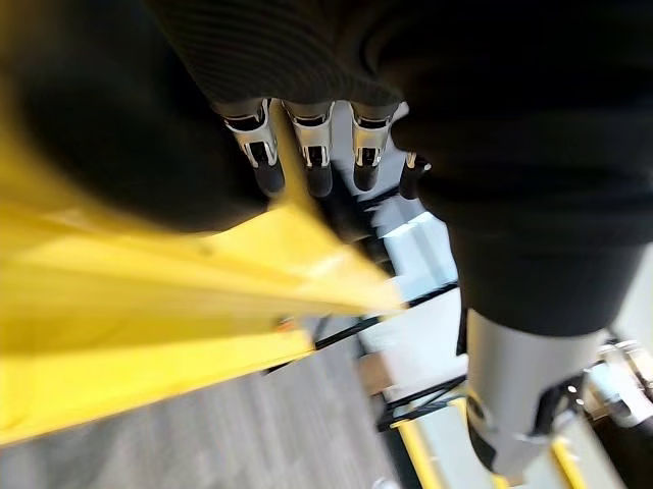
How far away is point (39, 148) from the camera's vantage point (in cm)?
12.7

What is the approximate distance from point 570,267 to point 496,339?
0.088ft

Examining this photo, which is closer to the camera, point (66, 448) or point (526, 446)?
point (526, 446)

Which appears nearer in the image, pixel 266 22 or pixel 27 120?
pixel 266 22

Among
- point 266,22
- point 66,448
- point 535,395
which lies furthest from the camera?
point 66,448

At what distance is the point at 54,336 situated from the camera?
16.40 inches

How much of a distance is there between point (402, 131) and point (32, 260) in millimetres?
136

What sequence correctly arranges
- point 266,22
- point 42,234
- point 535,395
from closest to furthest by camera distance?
point 266,22
point 535,395
point 42,234

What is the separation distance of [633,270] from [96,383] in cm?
56.4

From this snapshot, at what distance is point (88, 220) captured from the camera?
13.3 cm

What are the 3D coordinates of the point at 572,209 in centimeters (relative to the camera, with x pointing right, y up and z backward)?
(3.8, 0.9, -5.1)

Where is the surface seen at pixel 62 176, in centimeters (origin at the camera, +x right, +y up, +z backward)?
(-11.3, 3.6, -13.3)

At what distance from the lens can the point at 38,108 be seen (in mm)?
124

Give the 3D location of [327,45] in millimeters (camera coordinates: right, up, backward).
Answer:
(-1, 44, -64)

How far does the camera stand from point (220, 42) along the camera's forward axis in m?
0.069

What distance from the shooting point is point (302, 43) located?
2.58 inches

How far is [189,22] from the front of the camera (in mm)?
66

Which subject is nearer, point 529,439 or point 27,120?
point 529,439

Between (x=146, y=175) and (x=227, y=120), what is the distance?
6.2 cm

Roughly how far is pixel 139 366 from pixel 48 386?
126 mm

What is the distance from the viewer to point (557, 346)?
2.85 inches

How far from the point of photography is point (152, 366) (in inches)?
20.79

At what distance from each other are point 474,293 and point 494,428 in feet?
0.167
